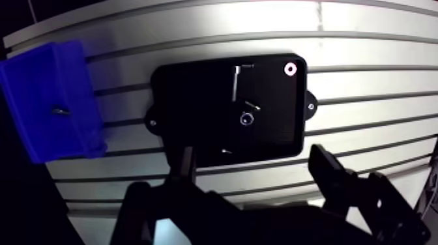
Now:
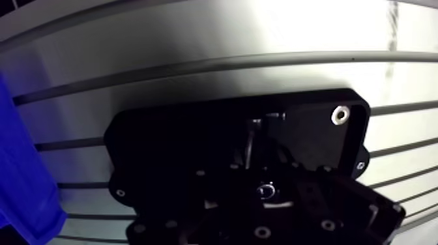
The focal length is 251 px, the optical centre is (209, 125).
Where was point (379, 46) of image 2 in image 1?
[311, 28]
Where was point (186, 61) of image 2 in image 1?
[200, 37]
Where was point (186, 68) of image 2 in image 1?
[199, 41]
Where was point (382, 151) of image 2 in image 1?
[326, 101]
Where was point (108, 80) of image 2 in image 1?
[154, 47]
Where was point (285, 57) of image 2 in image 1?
[253, 35]
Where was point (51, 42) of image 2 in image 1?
[122, 23]
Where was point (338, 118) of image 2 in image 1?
[289, 71]
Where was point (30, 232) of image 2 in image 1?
[86, 146]
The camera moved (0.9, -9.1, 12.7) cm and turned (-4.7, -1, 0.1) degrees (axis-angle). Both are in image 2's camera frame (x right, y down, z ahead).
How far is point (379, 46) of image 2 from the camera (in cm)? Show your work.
Same point in image 1: (311, 28)
Lens distortion: too large to triangulate
Depth by eye ≈ 15.2 cm
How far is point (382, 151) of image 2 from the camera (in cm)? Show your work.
Same point in image 1: (326, 101)
Lens distortion: too large to triangulate
Depth by eye ≈ 21.0 cm
